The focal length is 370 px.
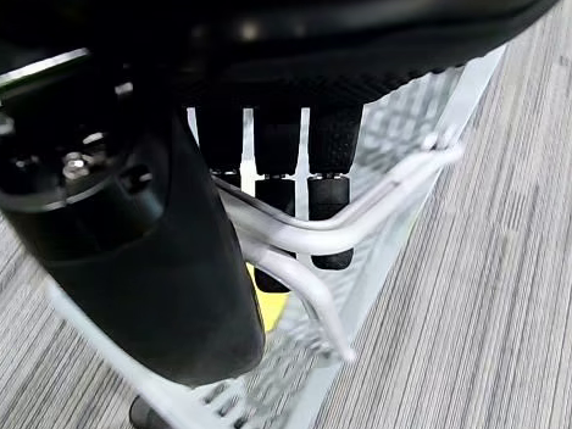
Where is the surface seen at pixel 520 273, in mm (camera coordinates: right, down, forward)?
(410, 105, 694)

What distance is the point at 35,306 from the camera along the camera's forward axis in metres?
0.555

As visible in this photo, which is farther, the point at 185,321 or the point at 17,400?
the point at 17,400

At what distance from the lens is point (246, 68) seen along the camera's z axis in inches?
2.45

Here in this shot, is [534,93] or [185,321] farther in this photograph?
[534,93]

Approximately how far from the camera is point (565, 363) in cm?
64.8

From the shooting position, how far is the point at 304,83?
0.072 m

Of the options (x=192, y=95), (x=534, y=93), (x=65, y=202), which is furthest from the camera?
(x=534, y=93)

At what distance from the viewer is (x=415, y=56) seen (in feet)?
0.209

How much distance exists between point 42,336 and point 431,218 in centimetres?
69.3

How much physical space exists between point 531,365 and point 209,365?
28.86 inches

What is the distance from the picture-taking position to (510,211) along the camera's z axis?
736mm

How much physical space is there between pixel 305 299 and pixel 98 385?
1.762 ft

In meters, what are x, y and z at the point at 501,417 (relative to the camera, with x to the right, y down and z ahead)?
(0.333, 0.316, 0.601)

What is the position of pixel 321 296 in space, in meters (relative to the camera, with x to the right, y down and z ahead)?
(0.013, 0.032, 0.144)

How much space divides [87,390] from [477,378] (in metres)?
0.612

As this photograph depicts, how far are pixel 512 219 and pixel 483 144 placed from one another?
0.161 meters

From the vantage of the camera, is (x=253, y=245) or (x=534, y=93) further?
(x=534, y=93)

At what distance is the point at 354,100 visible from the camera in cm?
8.5

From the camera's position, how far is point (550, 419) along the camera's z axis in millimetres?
612

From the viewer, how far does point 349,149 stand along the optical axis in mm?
121

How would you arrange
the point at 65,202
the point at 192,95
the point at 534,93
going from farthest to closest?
1. the point at 534,93
2. the point at 192,95
3. the point at 65,202

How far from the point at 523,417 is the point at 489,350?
10.6 cm
